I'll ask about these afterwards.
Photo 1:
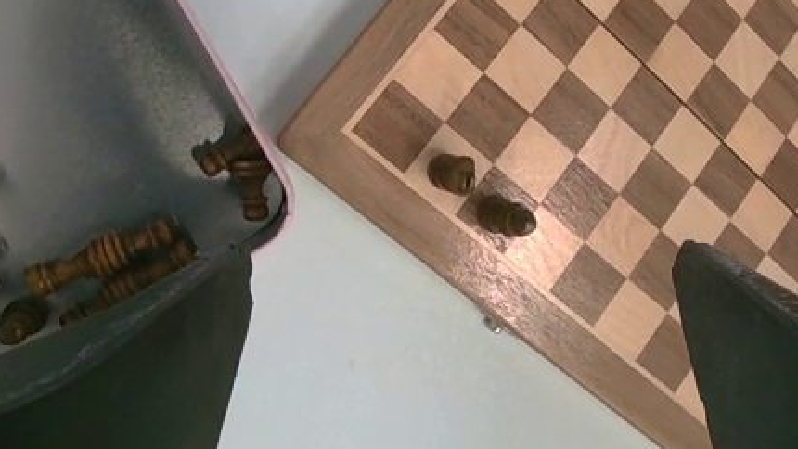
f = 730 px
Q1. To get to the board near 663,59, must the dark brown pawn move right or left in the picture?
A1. right

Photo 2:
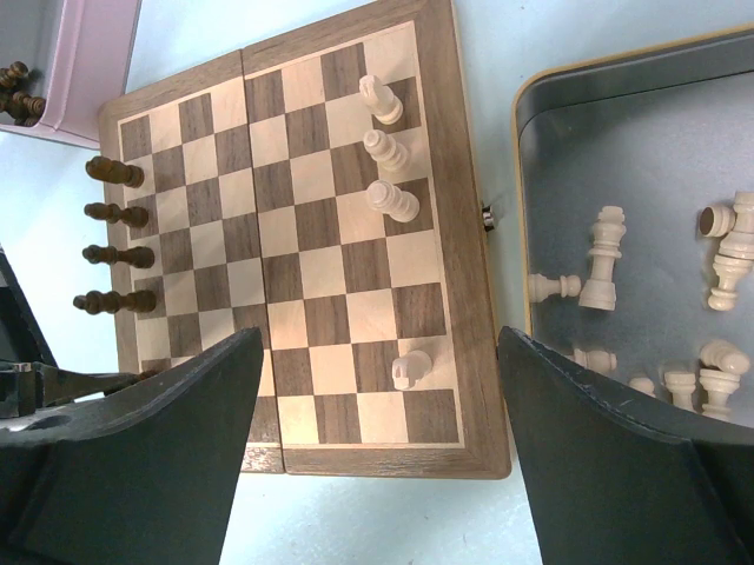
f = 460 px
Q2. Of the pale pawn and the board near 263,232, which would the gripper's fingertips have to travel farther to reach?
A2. the board

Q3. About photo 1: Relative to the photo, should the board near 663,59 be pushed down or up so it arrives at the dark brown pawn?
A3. down

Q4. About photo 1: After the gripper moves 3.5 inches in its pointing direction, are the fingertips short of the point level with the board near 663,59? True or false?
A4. true

